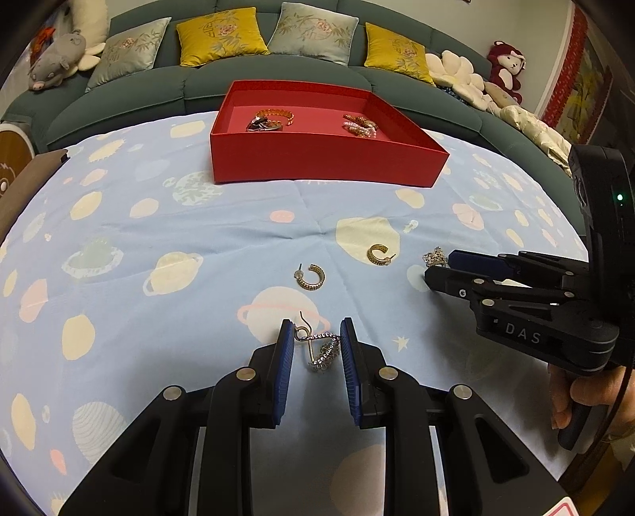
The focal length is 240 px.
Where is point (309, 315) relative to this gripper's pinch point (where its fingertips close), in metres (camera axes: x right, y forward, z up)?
(-0.005, 0.012, 0.006)

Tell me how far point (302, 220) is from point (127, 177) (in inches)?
7.97

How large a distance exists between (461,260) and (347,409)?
14.1 centimetres

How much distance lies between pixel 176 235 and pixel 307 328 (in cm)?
11.7

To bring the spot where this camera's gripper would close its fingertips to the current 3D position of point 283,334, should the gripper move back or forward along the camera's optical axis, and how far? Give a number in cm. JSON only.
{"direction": "back", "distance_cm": 2.5}

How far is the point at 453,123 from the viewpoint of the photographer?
892mm

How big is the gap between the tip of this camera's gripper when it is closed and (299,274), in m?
0.043

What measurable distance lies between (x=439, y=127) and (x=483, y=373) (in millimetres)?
1145

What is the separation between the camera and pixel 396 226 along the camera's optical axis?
0.203 metres

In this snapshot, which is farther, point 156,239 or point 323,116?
point 323,116

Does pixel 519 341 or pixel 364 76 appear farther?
pixel 364 76

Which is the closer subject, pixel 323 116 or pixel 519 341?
pixel 519 341

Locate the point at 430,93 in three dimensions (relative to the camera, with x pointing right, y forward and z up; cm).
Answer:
(52.1, 84.8, 80.7)

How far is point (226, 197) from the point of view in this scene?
0.192 meters

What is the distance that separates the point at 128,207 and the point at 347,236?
0.196 metres

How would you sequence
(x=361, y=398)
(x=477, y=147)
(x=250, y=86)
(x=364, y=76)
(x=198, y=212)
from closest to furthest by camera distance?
(x=361, y=398)
(x=198, y=212)
(x=250, y=86)
(x=477, y=147)
(x=364, y=76)

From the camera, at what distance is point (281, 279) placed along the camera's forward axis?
0.155 m

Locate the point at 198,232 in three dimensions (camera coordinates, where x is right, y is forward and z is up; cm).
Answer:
(-8.9, 16.5, 2.5)

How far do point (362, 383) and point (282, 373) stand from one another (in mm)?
29

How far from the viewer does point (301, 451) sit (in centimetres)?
9.6

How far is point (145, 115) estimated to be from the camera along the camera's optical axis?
1.896ft

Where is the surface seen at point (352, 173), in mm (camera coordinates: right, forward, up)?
(32, 224, 90)

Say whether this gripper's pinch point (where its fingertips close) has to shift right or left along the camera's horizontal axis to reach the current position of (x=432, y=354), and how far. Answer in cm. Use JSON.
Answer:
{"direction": "right", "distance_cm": 7.3}

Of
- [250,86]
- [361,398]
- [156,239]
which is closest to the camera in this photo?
[361,398]

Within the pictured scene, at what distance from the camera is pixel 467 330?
153 mm

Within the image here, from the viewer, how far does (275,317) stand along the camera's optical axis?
138 millimetres

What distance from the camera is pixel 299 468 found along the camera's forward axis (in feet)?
0.297
